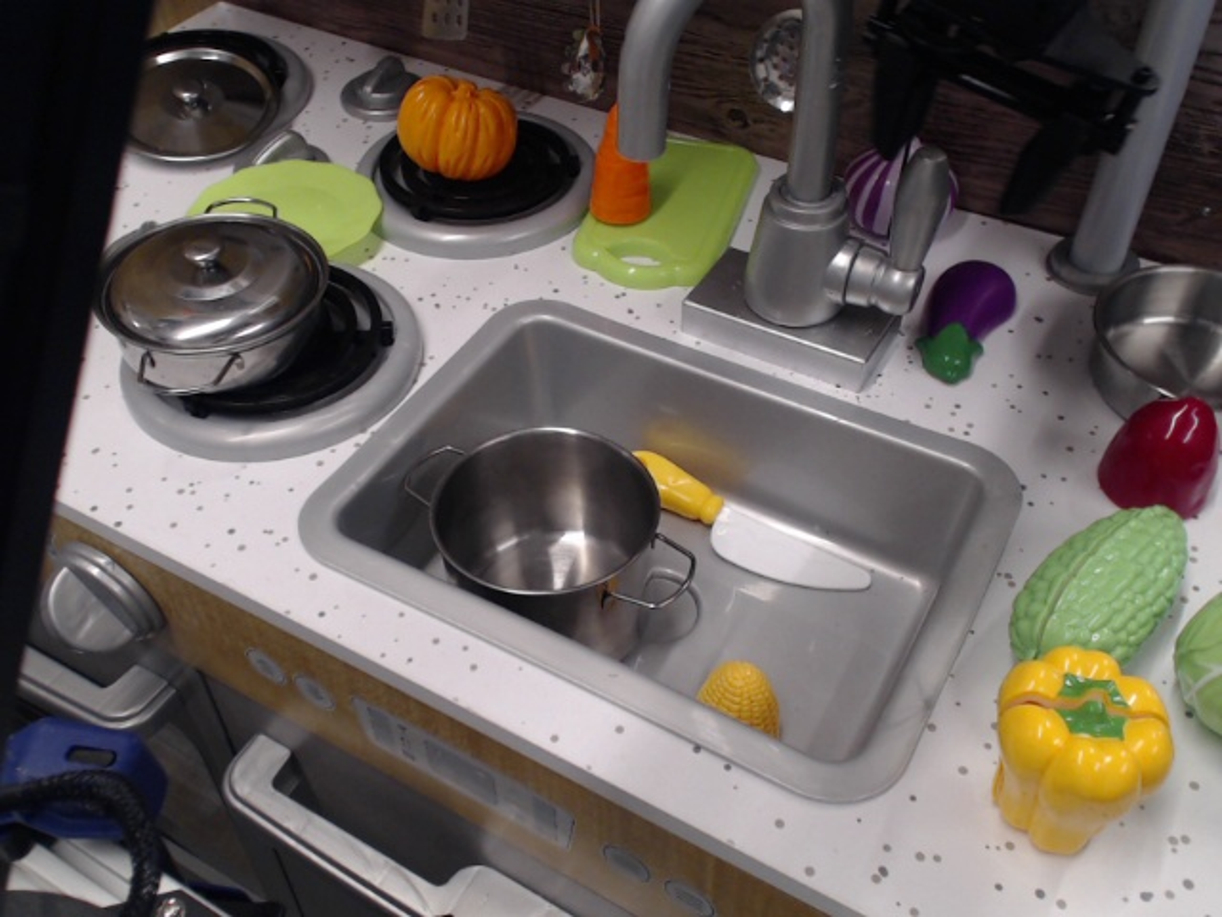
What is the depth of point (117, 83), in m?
0.143
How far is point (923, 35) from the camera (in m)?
0.425
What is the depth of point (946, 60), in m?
0.422
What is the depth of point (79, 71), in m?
0.139
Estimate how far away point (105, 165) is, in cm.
14.8
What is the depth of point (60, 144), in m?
0.142
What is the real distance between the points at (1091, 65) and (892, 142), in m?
0.081
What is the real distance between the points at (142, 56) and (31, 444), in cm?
5.5
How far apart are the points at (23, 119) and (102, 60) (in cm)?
1.2
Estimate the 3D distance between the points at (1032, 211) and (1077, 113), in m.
0.044
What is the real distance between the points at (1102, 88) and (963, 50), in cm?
5.1
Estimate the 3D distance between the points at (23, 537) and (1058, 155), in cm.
36.2
